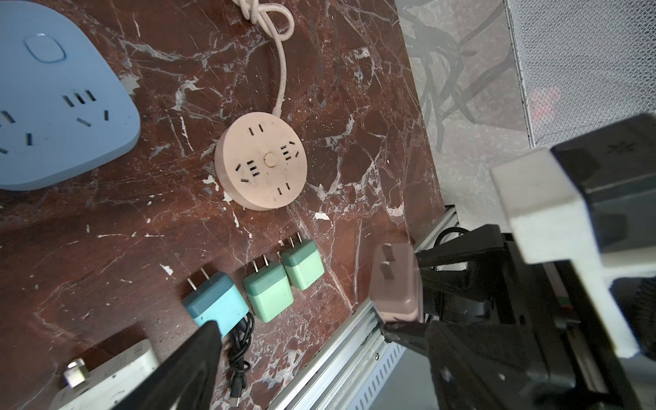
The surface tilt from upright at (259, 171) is 88 degrees.
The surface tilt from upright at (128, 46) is 90 degrees.
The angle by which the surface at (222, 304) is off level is 6 degrees.
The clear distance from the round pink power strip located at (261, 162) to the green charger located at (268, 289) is 4.9cm.
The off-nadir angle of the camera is 41 degrees.
